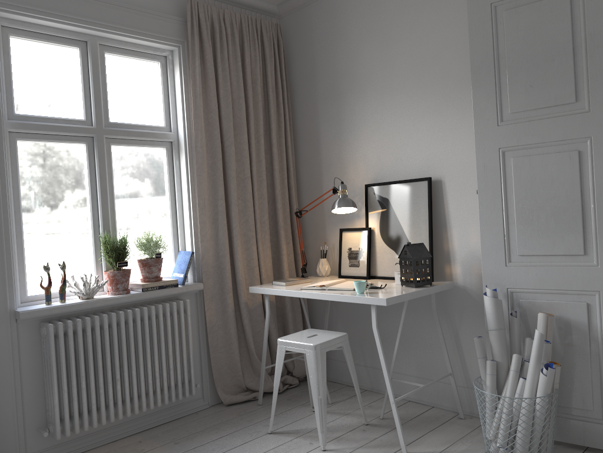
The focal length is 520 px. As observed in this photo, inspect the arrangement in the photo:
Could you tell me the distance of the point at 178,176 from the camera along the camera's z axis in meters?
3.43

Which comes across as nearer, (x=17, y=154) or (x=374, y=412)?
(x=17, y=154)

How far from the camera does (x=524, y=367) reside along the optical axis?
2495 mm

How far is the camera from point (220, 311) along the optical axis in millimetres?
3433

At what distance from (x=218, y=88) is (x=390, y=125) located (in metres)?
1.16

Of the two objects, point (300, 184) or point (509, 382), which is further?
point (300, 184)

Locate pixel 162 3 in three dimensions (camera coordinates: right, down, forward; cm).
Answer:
(-88, -140, 332)

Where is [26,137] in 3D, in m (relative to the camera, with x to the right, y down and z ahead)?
(-1.49, -0.47, 2.82)

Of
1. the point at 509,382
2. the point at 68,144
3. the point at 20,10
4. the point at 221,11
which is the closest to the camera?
the point at 509,382

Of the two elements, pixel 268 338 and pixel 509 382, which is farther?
pixel 268 338

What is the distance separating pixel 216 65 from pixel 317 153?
922 mm

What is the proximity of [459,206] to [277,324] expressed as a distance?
4.90 feet

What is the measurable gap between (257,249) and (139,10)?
1.68m

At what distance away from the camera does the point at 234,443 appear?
2.83 m

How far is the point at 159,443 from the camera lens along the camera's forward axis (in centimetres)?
290

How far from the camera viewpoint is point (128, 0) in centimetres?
316

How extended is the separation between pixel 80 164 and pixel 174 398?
1.49 meters

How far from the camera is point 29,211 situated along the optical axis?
2.84 meters

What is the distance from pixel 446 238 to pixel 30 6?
261 cm

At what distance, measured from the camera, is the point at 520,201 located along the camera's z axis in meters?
2.62

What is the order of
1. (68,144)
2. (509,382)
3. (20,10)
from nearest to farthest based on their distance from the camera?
(509,382) < (20,10) < (68,144)

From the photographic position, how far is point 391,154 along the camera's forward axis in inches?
131

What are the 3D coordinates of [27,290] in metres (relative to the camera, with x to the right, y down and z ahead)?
(-1.47, 0.35, 2.81)
